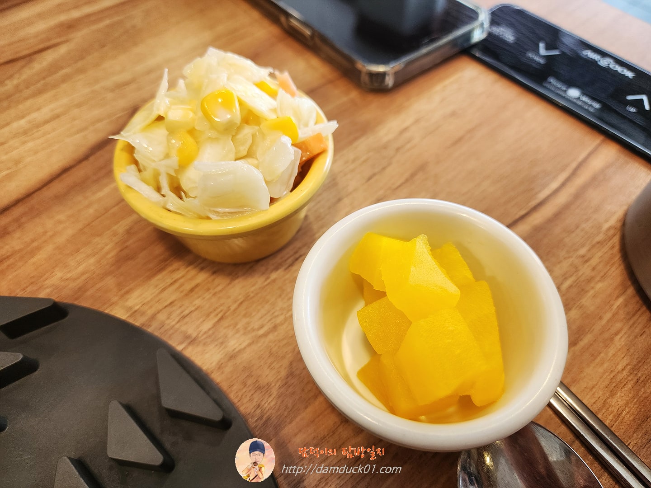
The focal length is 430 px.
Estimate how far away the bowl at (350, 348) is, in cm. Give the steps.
Edges: (293, 324), (566, 324)
True size: about 7.7 cm
Size in pixels = 566 - 293 = 273 px
Distance from the camera = focal length * true size / size in pixels = 430 * 7.7 / 273 = 12.1 cm
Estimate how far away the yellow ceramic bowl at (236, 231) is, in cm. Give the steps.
Edges: (113, 170), (331, 166)
True size: about 7.5 cm
Size in pixels = sqrt((331 - 113)^2 + (170 - 166)^2) = 218 px
Distance from the camera = focal length * true size / size in pixels = 430 * 7.5 / 218 = 14.8 cm
